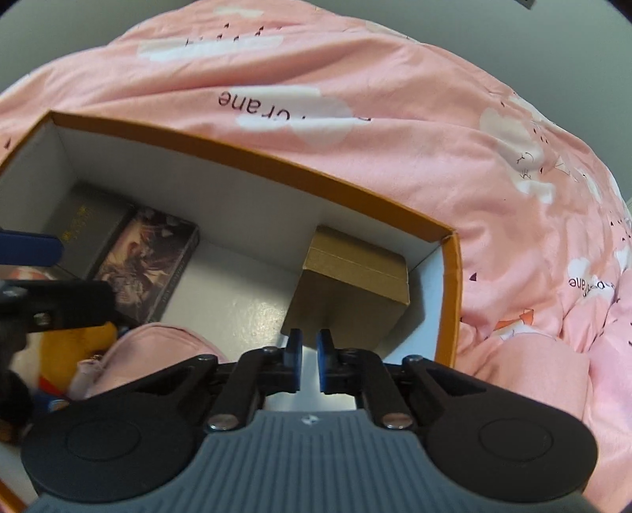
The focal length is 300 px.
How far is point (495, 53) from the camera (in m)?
1.014
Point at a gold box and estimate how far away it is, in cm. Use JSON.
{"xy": [356, 283], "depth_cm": 15.3}
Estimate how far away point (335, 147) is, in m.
0.275
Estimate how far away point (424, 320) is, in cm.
14.9
